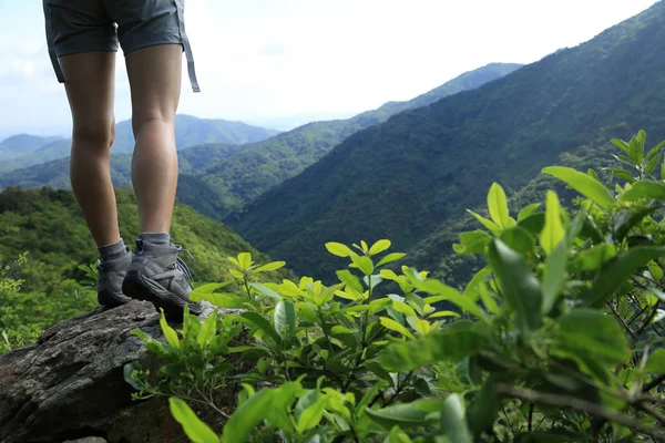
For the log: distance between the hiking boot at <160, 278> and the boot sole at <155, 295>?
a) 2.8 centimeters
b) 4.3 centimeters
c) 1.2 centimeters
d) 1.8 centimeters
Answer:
b) 4.3 centimeters
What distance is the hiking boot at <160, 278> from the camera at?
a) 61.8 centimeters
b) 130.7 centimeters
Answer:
b) 130.7 centimeters
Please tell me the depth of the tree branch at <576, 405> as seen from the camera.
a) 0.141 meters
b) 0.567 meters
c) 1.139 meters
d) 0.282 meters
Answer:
b) 0.567 meters
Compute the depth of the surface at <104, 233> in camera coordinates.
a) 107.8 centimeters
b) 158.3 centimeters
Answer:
b) 158.3 centimeters
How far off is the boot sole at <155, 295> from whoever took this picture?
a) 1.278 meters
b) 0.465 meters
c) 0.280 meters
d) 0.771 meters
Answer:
a) 1.278 meters
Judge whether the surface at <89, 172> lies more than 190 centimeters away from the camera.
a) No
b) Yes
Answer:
a) No
